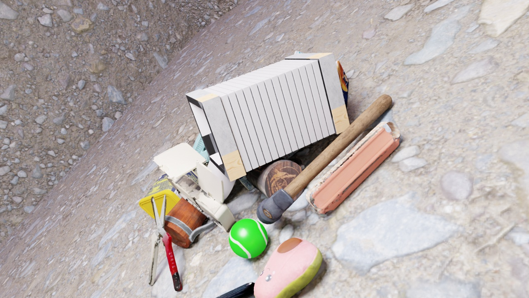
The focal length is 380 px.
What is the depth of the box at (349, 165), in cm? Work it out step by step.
Opposite edges: (313, 207), (396, 127)
True size ~ 18.5 cm
Apparent size = sqrt((396 - 313)**2 + (207 - 127)**2) = 115 px
Depth = focal length * true size / apparent size = 380 * 18.5 / 115 = 61.1 cm
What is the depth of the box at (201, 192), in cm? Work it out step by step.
Opposite edges: (155, 156), (234, 220)
True size ~ 19.4 cm
Apparent size = sqrt((234 - 155)**2 + (220 - 156)**2) = 102 px
Depth = focal length * true size / apparent size = 380 * 19.4 / 102 = 72.3 cm
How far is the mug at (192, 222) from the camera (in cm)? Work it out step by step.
Opposite edges: (180, 198), (214, 227)
True size ~ 9.5 cm
Apparent size = sqrt((214 - 180)**2 + (227 - 198)**2) = 45 px
Depth = focal length * true size / apparent size = 380 * 9.5 / 45 = 80.2 cm
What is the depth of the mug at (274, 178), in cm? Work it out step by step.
Opposite edges: (255, 187), (296, 162)
True size ~ 9.1 cm
Apparent size = sqrt((296 - 255)**2 + (187 - 162)**2) = 48 px
Depth = focal length * true size / apparent size = 380 * 9.1 / 48 = 72.0 cm
